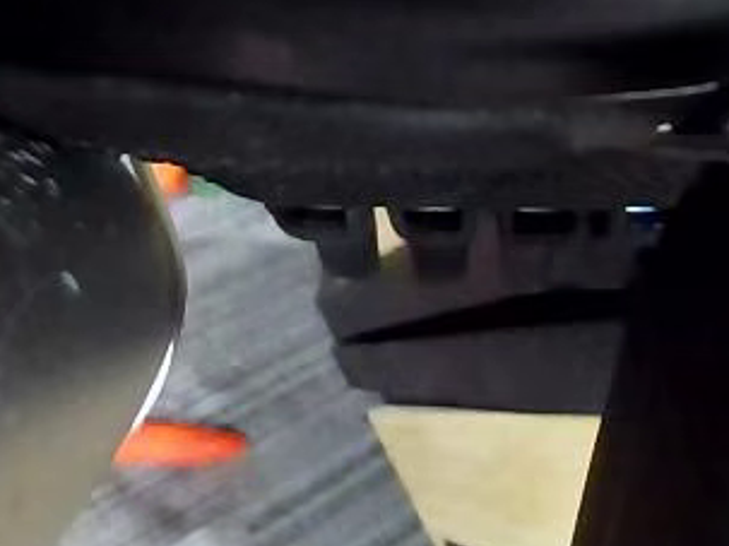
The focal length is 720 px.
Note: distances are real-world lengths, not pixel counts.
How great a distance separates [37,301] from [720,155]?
83mm

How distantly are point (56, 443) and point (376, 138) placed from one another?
0.225 ft

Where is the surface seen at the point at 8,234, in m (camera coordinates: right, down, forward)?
(-0.041, -0.004, 0.094)

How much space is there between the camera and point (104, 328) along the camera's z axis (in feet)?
0.366

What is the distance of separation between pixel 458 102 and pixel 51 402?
73 mm

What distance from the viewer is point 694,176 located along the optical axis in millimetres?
66

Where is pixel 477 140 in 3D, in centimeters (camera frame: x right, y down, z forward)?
(1.0, -1.1, 6.0)

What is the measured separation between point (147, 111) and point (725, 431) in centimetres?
5.2

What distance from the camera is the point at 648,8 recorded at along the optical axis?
0.144 feet

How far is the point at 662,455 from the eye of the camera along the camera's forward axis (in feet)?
0.186

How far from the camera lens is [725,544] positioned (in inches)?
1.88

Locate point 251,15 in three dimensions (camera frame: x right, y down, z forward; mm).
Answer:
(-7, -17, 51)

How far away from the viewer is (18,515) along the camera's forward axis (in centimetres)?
9.2

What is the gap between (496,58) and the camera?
50 mm

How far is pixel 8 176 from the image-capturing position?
94 millimetres

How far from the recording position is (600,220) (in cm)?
10.2
